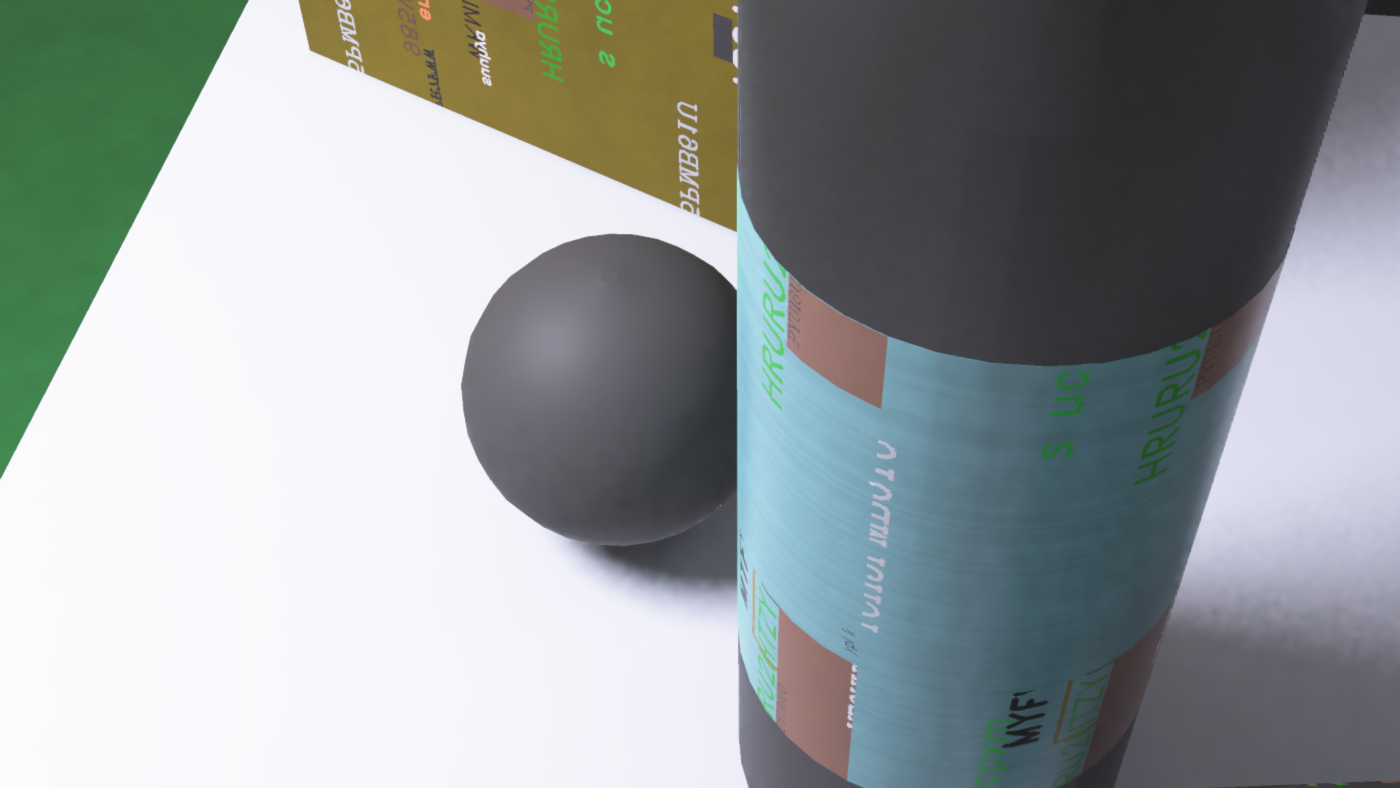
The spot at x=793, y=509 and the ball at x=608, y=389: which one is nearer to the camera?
The spot at x=793, y=509.
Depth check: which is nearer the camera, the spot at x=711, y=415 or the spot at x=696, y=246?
The spot at x=711, y=415.
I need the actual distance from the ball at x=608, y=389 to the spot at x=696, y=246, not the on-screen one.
Approximately 4.7 inches.
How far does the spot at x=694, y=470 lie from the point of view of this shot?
Approximately 13.5 inches.
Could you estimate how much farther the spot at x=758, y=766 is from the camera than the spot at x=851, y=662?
Approximately 2.2 inches.
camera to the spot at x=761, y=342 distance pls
Approximately 9.4 inches.
